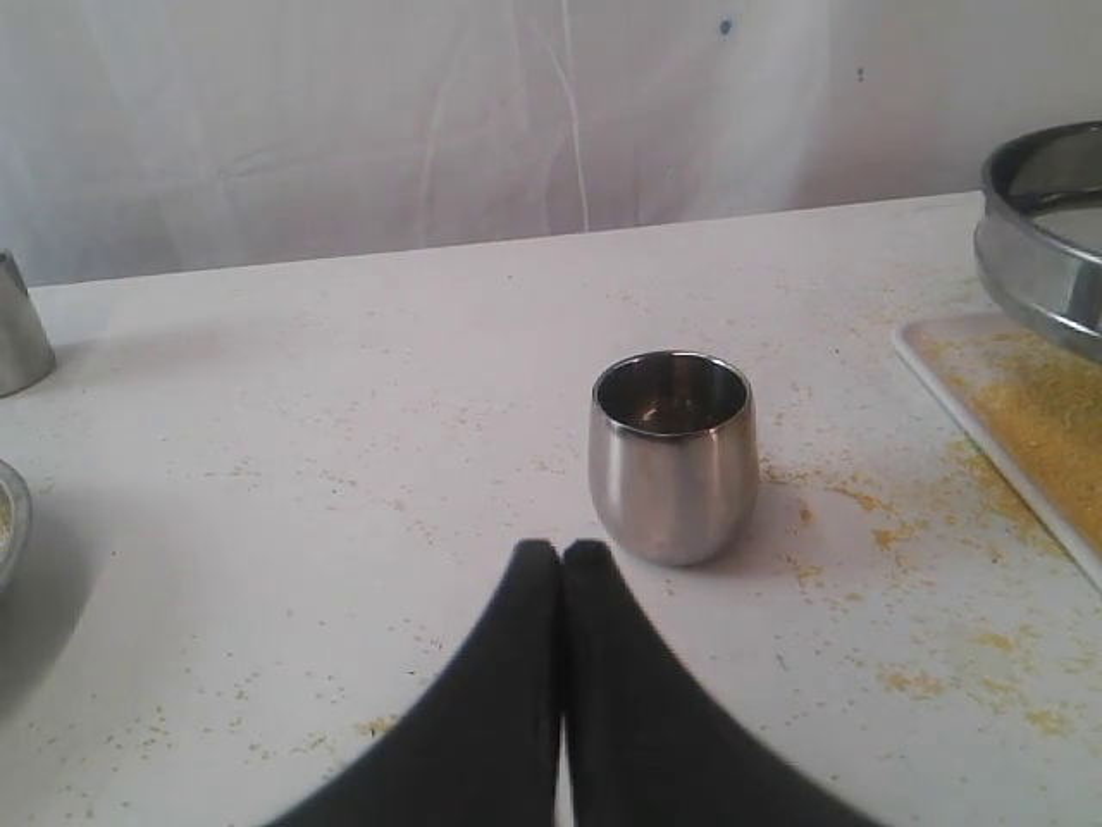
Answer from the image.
Measured across, the small steel cup at (672, 417) comes to 3 inches.
Comparing how far the small steel cup at (672, 417) and the white tray at (973, 335) are from the camera, the farther is the white tray.
